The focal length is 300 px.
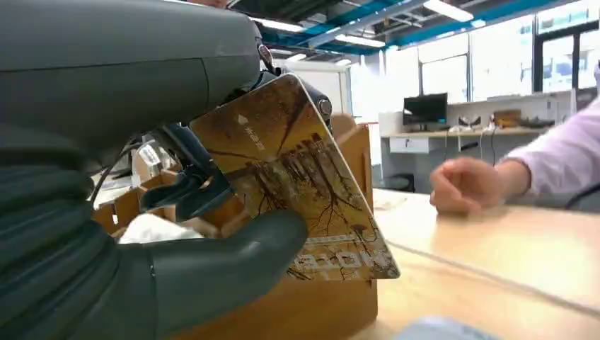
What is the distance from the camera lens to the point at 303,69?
579 mm

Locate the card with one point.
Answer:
(297, 178)

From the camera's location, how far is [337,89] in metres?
0.632
